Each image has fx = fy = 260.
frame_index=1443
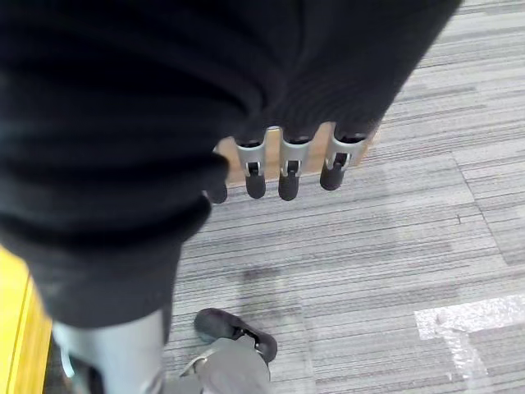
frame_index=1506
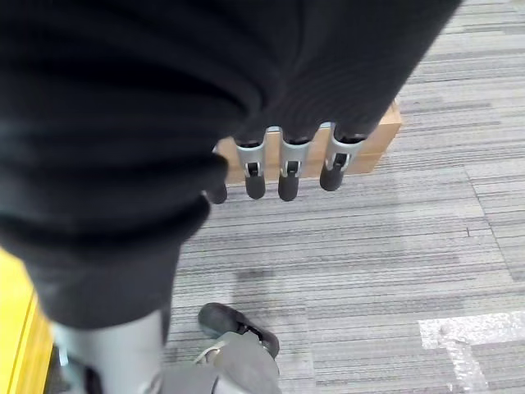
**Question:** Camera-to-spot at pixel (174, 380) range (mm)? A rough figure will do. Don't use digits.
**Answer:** one hundred ninety-eight millimetres

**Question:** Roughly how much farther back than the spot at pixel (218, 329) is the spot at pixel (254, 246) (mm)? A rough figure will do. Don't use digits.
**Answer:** seventy-nine millimetres

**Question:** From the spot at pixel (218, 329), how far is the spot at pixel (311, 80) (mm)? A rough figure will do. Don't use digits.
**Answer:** five hundred nine millimetres

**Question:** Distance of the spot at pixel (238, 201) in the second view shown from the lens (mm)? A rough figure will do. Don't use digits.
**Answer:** six hundred twenty-one millimetres

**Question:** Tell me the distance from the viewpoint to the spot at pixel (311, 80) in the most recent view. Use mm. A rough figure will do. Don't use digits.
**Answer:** seventy-five millimetres

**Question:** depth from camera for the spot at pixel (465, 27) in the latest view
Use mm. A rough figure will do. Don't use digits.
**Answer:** eight hundred eight millimetres

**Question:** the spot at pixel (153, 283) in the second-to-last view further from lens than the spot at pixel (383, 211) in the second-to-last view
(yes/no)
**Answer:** no

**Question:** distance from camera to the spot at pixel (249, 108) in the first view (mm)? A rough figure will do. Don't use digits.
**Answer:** seventy-four millimetres

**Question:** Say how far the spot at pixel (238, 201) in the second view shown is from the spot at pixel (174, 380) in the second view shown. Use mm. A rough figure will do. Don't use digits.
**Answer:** four hundred fifty-one millimetres

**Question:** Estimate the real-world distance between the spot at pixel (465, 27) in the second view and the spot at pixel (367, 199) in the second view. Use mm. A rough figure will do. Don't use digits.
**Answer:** seven hundred fourteen millimetres

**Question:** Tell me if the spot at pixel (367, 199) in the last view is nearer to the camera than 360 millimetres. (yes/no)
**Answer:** no

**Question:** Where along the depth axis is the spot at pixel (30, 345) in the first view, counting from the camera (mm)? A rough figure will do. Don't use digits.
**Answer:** three hundred seventy-six millimetres

